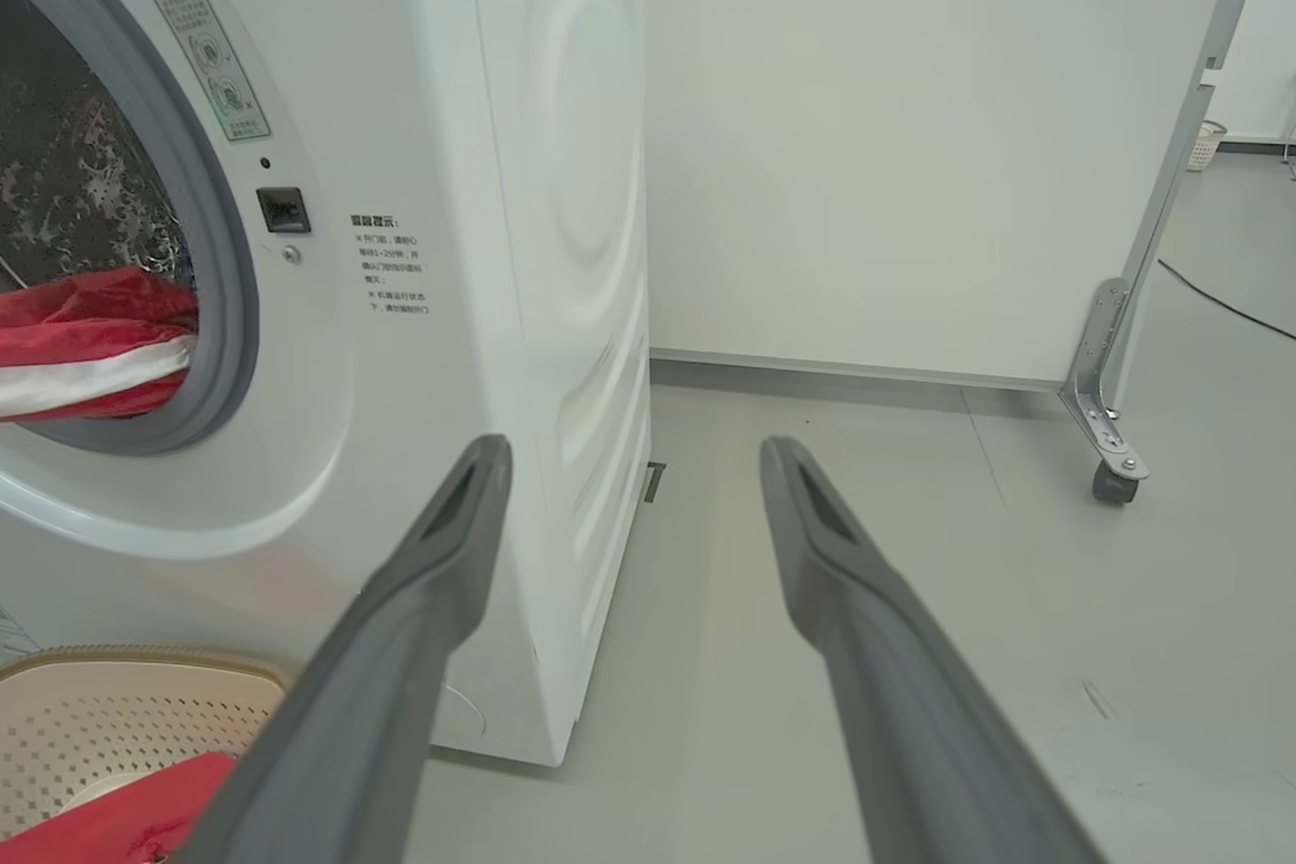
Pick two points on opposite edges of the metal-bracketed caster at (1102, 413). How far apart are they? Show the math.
True size ≈ 25.6 cm
Opposite edges: (1092, 306), (1111, 502)
Apparent size = √((1111 - 1092)² + (502 - 306)²) = 197 px
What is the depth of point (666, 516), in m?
0.815
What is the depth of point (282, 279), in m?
0.325
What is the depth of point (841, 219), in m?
0.826
